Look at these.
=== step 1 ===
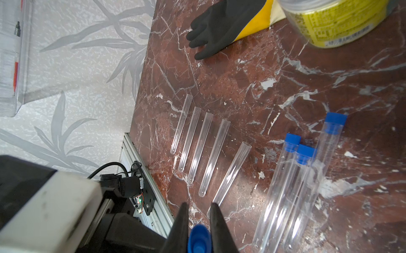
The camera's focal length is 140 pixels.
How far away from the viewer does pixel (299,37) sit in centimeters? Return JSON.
{"estimate_cm": 18}
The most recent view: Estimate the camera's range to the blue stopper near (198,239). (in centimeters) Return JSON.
{"estimate_cm": 8}
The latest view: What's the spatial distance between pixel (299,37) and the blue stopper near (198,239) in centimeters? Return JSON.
{"estimate_cm": 24}
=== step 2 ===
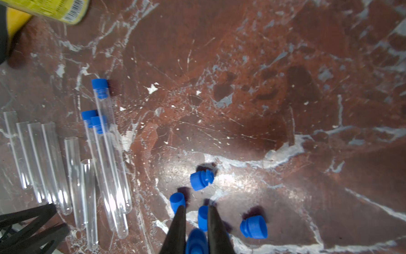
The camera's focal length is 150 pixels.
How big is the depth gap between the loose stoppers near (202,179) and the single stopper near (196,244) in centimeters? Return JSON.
{"estimate_cm": 6}
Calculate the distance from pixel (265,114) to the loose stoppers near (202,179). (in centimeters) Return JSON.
{"estimate_cm": 8}
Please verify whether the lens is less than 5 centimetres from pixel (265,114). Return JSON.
{"estimate": false}
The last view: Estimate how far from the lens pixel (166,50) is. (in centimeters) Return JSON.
{"estimate_cm": 14}
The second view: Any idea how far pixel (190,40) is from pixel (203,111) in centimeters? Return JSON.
{"estimate_cm": 6}
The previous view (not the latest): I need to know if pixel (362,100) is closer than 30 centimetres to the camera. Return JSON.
{"estimate": true}
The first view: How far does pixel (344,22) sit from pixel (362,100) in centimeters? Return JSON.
{"estimate_cm": 7}
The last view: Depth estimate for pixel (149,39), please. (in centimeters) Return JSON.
{"estimate_cm": 15}
